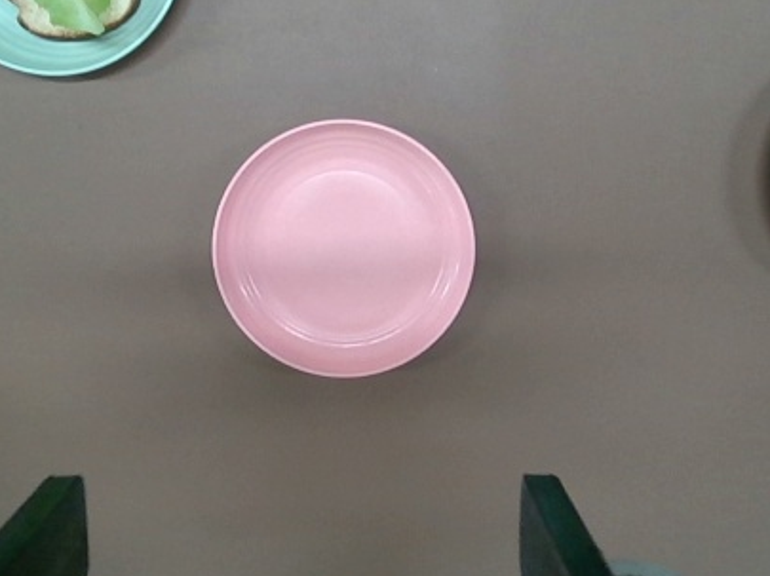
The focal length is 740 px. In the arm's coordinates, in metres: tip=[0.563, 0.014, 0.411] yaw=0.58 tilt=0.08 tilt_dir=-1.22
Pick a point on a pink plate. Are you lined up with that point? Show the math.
Pink plate: at (343, 225)
Going straight down, the gripper lands at: (348, 206)
Offset right in the image ≈ -0.005 m
Offset up in the image ≈ -0.015 m
Image right, in the arm's axes = (cos(yaw), sin(yaw)) = (cos(0.58), sin(0.58)) = (0.836, 0.548)
Image up, in the arm's axes = (-sin(yaw), cos(yaw)) = (-0.548, 0.836)
Move = offset right × image right + offset up × image up = -0.005 × (0.836, 0.548) + (-0.015) × (-0.548, 0.836) = (0.004, -0.015) m
Goal = tip + move = (0.563, 0.014) + (0.004, -0.015) = (0.567, -0.001) m
Length of the move = √(0.004² + (-0.015)²) = 0.016 m
Lined up (within 0.02 m)? 0.016 < 0.02, so yes
